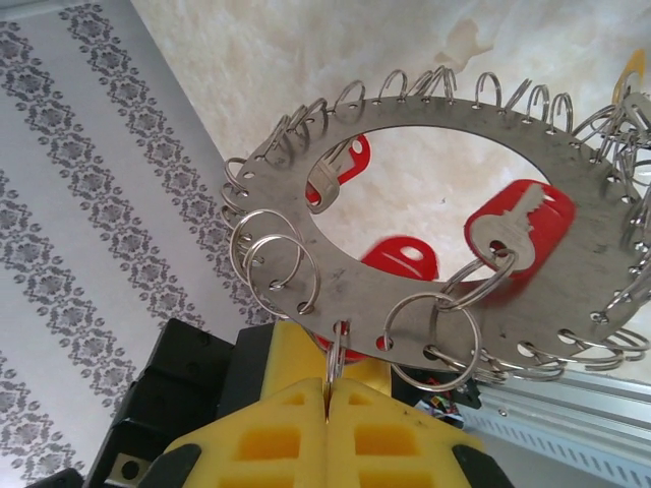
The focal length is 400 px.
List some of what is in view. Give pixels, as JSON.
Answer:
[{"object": "key", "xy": [514, 229]}, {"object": "keyring", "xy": [600, 245]}]

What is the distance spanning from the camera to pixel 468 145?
306mm

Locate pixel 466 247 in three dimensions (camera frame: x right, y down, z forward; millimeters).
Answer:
(127, -1, 362)

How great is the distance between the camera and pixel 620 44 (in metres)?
0.20

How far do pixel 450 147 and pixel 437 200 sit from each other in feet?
0.18

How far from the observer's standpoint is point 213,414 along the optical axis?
0.16 meters

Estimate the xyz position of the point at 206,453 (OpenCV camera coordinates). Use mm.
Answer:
(-18, 32, 62)

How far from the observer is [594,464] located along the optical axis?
0.38 meters

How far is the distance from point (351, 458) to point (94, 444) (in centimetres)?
74.6

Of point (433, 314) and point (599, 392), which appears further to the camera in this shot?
point (599, 392)

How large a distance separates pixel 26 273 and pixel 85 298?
91 mm

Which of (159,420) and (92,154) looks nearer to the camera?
(159,420)

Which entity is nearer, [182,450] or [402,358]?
[182,450]

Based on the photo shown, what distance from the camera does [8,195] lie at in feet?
2.02

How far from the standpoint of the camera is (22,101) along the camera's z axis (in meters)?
0.64

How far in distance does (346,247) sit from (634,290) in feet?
1.40

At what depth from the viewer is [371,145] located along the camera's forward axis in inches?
15.34

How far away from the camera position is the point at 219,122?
0.64 meters
